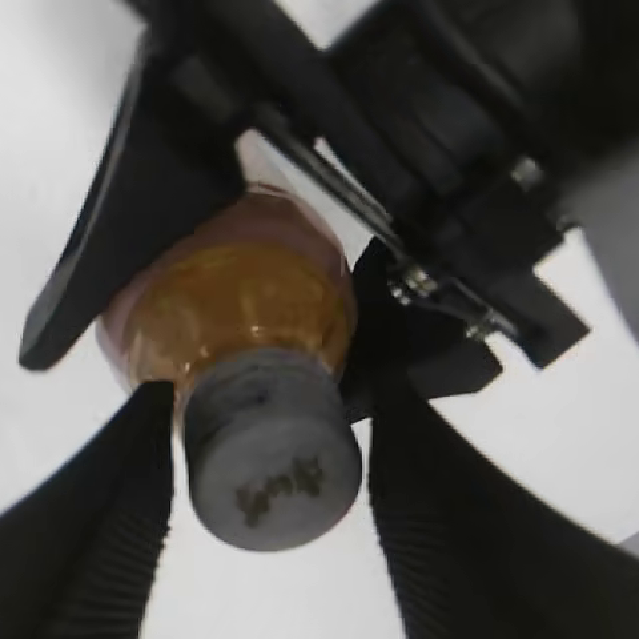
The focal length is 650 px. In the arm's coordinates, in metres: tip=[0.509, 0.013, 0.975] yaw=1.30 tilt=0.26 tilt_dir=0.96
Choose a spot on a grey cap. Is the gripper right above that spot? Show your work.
Grey cap: pixel (273, 473)
Spot straight below the gripper: (276, 431)
Gap right in the image ≈ -0.005 m
Gap up in the image ≈ 0.007 m (as if seen from straight overhead; perspective puts the point's pixel below the landing spot)
Image right, in the arm's axes = (cos(yaw), sin(yaw)) = (cos(1.30), sin(1.30)) = (0.267, 0.964)
Image up, in the arm's axes = (-sin(yaw), cos(yaw)) = (-0.964, 0.267)
Move = gap right * image right + gap up * image up = -0.005 * (0.267, 0.964) + 0.007 * (-0.964, 0.267) = (-0.008, -0.003) m
Target = tip + move = (0.509, 0.013) + (-0.008, -0.003) = (0.501, 0.010) m
Length of the move = sqrt((-0.008)^2 + (-0.003)^2) = 0.009 m
Lined up (within 0.02 m)? 0.009 < 0.02, so yes
